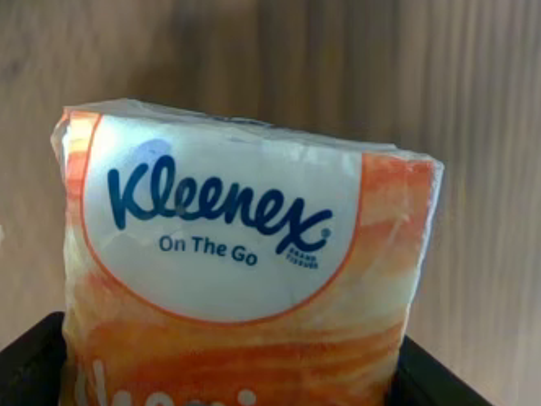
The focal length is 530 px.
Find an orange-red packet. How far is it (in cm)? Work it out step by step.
Position in the image: (246, 235)
Edges: (67, 273), (417, 273)
Size in the image = 417 - 67 = 350 px
Physical size ≈ 4.7 cm
Depth = focal length * physical size / size in the image = 530 * 4.7 / 350 = 7.1 cm
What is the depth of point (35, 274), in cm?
12.9
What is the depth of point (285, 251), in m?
0.067
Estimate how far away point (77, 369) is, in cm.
7.4
